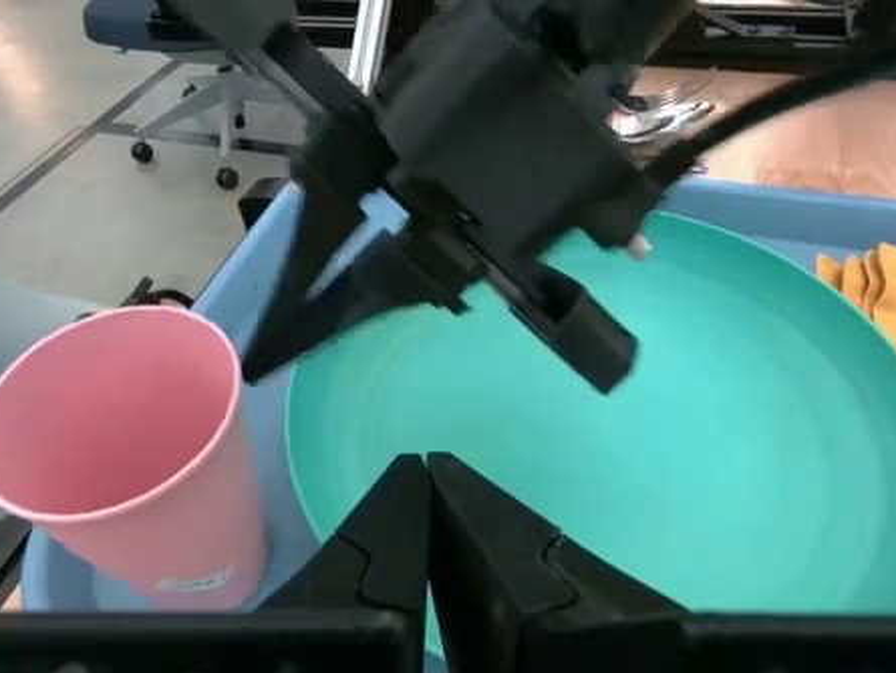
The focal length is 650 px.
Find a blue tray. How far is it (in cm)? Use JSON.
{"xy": [804, 222], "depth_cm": 35.1}
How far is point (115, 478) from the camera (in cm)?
24.2
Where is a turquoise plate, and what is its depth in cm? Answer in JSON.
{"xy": [750, 476], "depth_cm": 26.0}
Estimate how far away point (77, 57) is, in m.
2.813
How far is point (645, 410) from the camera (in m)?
0.289
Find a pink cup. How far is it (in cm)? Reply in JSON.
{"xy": [109, 446], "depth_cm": 23.7}
